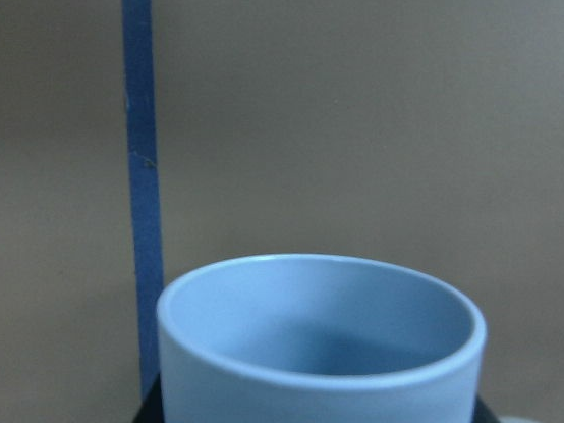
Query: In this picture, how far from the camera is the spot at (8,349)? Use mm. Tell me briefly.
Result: The camera is separated from the spot at (8,349) by 172 millimeters.
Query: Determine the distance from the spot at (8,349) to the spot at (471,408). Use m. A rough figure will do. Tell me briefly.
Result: The real-world distance between the spot at (8,349) and the spot at (471,408) is approximately 0.16 meters.
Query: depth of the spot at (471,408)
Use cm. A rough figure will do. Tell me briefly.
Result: The spot at (471,408) sits 12 centimeters from the camera.
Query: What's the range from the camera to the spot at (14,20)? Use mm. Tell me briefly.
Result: In camera coordinates, the spot at (14,20) has a depth of 160 millimeters.
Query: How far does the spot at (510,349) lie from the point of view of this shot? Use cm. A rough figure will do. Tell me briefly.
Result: From where the picture was taken, the spot at (510,349) is about 19 centimeters away.
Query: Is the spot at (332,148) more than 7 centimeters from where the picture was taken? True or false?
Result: True
